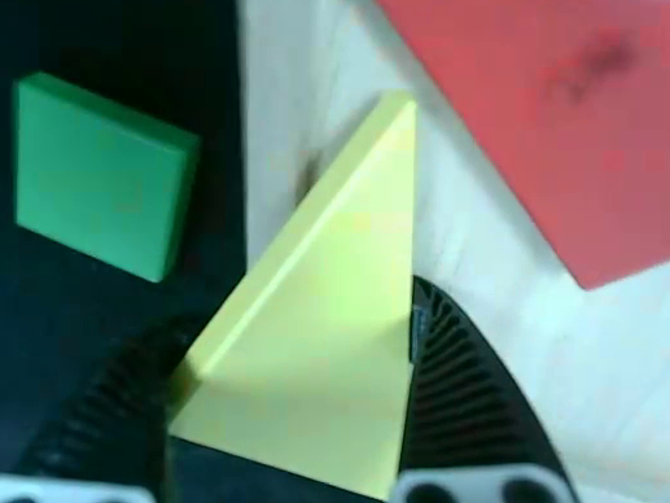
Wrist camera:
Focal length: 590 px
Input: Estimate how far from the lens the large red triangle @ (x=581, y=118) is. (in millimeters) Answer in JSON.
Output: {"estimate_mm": 91}
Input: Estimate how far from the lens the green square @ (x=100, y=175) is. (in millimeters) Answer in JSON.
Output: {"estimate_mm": 114}
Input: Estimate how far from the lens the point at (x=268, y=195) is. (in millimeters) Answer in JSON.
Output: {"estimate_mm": 112}
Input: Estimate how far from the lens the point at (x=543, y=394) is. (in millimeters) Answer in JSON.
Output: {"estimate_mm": 135}
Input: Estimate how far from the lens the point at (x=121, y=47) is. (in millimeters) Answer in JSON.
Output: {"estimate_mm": 108}
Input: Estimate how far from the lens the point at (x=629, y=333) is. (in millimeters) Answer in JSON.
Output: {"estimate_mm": 122}
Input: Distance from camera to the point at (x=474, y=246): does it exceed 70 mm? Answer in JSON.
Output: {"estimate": true}
